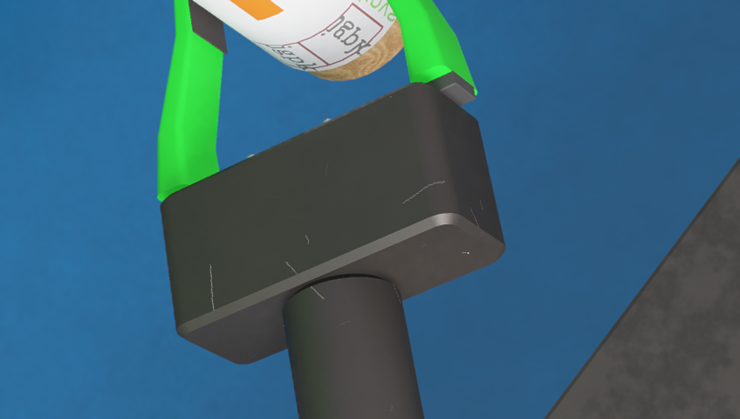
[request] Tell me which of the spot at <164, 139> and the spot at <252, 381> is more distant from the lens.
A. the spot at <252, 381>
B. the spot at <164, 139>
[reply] A.
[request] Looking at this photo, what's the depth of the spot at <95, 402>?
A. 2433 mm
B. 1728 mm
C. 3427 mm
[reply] B.
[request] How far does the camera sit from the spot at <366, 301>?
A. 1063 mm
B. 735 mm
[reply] B.
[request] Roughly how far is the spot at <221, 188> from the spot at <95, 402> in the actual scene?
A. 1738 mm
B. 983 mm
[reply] B.
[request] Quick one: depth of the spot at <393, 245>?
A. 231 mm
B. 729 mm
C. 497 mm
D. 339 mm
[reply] B.
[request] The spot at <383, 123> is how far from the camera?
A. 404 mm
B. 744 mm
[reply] B.
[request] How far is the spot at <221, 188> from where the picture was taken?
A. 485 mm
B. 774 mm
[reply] B.
